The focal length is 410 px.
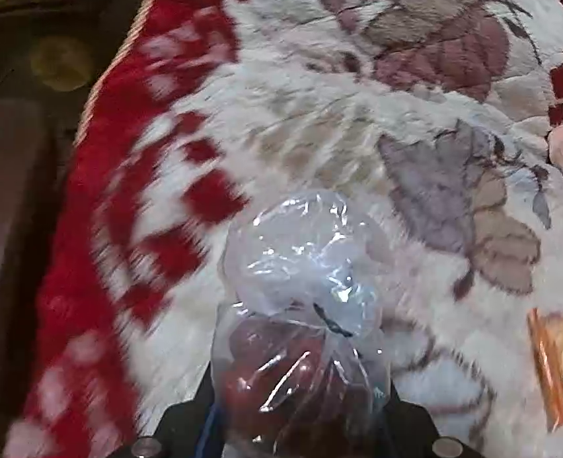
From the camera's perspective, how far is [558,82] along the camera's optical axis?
292mm

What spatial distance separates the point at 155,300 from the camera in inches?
6.52

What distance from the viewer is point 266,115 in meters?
0.23

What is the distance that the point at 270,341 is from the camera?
0.10 m

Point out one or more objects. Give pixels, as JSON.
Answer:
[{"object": "clear snack bag", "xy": [300, 340]}]

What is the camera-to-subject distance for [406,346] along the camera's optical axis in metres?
0.17

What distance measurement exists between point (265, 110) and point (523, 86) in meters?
0.24

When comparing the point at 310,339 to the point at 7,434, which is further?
the point at 7,434

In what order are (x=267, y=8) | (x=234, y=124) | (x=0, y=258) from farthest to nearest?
1. (x=267, y=8)
2. (x=234, y=124)
3. (x=0, y=258)

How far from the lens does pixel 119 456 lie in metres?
0.07

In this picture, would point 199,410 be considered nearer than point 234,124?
Yes

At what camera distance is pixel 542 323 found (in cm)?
18.6

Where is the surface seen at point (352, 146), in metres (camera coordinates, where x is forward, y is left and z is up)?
(0.227, -0.040, 0.047)

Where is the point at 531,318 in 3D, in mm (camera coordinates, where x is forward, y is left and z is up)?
(194, -141, -48)

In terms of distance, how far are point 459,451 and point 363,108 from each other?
211 millimetres

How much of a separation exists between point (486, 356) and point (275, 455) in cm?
13.7

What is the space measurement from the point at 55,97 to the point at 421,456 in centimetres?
50.0

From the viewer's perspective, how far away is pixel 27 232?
166 mm
